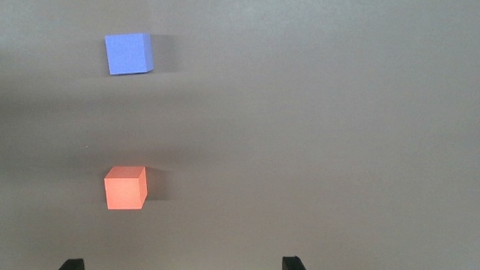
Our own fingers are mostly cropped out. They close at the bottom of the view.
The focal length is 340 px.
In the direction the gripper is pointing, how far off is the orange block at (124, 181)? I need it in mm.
Roughly 424 mm
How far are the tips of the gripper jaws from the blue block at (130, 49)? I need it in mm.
Roughly 426 mm
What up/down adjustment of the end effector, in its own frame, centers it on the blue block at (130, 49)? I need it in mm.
Up by 160 mm
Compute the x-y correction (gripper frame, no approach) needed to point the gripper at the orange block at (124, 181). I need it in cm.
Left by 13 cm, down by 6 cm
